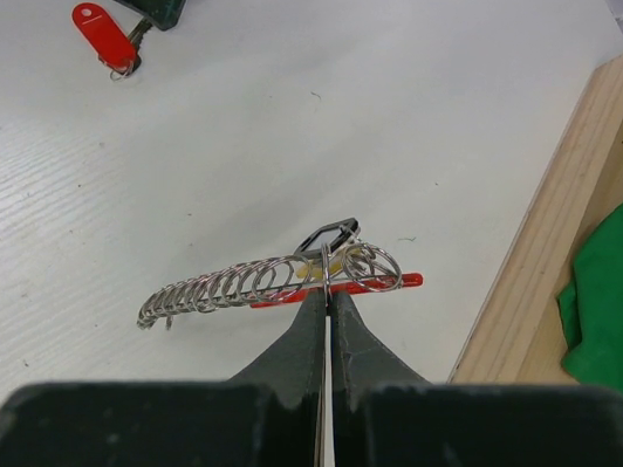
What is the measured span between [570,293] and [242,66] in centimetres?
34.6

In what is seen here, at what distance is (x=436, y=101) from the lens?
401mm

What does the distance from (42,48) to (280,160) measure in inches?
6.50

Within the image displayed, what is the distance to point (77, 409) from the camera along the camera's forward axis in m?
0.03

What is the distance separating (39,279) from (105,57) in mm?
146

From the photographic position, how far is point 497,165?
1.361 feet

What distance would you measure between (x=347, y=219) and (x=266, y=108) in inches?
4.02

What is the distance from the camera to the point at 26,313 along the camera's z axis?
27.4 centimetres

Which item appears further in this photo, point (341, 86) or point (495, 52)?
point (495, 52)

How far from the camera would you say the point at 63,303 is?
0.28m

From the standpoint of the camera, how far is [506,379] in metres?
0.32

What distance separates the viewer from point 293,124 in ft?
1.15

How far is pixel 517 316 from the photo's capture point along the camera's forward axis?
34.5 cm

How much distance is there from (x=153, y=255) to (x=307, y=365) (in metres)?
0.24

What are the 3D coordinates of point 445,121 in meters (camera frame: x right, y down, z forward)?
(0.119, -0.099, 0.401)

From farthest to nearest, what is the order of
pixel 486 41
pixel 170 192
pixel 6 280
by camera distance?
pixel 486 41 → pixel 170 192 → pixel 6 280

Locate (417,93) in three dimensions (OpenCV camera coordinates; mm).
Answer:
(92, -122, 395)

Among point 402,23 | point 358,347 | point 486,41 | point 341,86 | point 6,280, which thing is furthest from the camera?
point 486,41

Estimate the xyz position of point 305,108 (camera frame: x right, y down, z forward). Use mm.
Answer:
(-5, -96, 355)

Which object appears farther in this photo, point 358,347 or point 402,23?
point 402,23

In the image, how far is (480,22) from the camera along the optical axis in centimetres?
43.2

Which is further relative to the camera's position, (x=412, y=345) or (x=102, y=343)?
(x=412, y=345)

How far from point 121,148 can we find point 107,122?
19 mm
